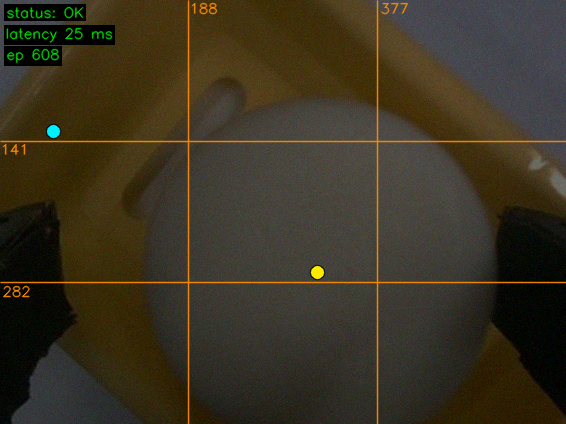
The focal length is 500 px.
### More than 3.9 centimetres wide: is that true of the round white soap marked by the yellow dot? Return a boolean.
True

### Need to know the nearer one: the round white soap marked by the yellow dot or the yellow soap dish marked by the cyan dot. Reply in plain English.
Of the round white soap marked by the yellow dot and the yellow soap dish marked by the cyan dot, the shallower in depth is the round white soap.

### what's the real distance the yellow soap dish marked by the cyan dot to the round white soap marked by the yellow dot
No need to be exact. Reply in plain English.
The segment joining the yellow soap dish marked by the cyan dot and the round white soap marked by the yellow dot has a length of 7 centimetres.

